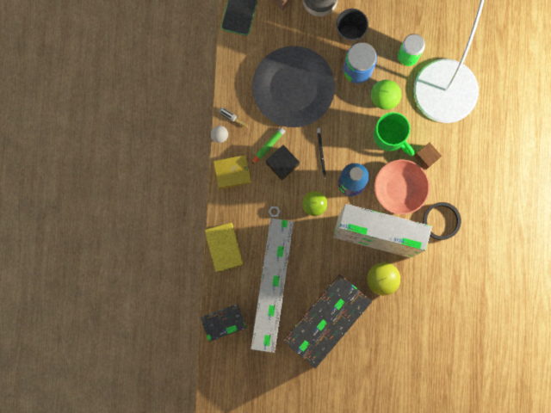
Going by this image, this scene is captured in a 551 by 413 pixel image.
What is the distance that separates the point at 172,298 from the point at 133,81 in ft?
2.29

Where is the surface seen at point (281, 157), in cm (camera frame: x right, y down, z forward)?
(1.6, -12.0, 294.0)

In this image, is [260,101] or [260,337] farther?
[260,101]

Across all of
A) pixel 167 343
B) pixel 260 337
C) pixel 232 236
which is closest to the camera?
pixel 260 337

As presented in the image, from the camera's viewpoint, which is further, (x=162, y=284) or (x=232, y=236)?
(x=162, y=284)

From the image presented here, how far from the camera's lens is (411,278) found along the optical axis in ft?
9.74

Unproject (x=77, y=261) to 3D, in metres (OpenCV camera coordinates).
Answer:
(-0.618, 0.173, 3.763)

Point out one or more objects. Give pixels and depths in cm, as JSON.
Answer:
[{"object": "block", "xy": [428, 156], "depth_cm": 294.2}, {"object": "plate", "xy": [294, 86], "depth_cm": 301.2}]

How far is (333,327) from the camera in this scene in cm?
286.2

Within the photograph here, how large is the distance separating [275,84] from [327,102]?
0.451ft

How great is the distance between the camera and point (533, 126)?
3.01 m

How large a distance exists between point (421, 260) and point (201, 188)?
40.21 inches

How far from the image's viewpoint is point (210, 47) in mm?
3828

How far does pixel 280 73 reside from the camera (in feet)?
9.89

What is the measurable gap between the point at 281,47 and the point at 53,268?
119.0cm

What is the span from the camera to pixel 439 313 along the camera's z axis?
296.2cm

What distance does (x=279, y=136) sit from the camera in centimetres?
299.0

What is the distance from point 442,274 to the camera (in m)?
2.97
